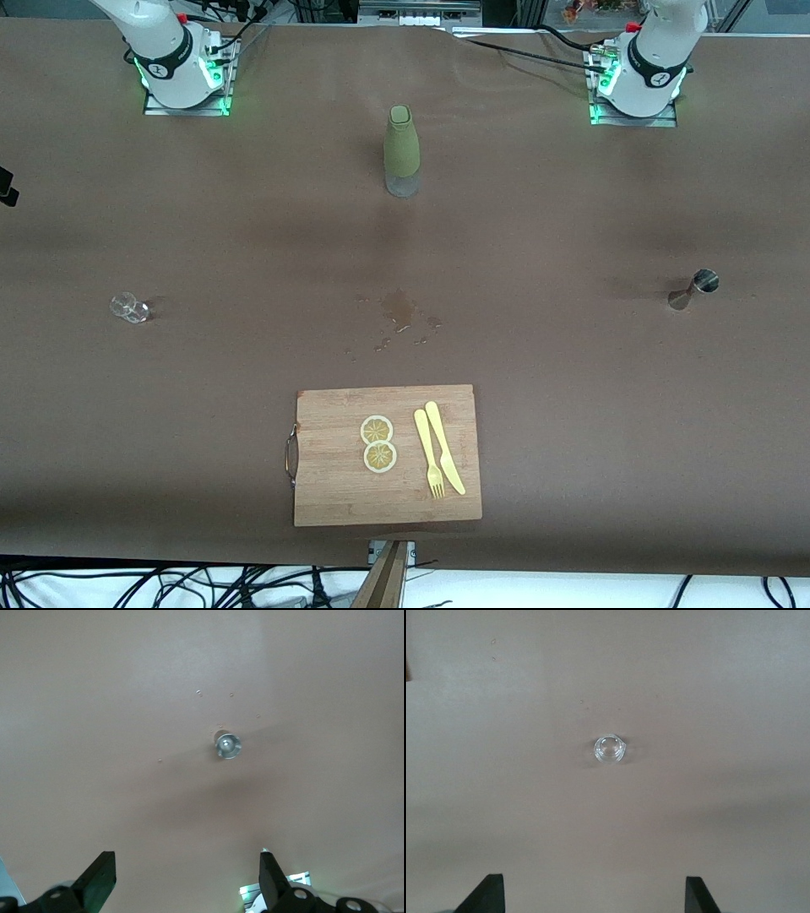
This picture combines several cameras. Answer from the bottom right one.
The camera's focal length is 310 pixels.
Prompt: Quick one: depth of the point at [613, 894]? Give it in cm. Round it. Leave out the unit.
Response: 61

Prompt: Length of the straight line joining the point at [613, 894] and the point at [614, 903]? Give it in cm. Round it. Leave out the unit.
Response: 2

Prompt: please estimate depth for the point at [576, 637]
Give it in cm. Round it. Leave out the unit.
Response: 53

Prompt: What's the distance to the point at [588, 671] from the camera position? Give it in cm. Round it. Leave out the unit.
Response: 54

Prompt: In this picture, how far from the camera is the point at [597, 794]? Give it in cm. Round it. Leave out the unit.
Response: 58

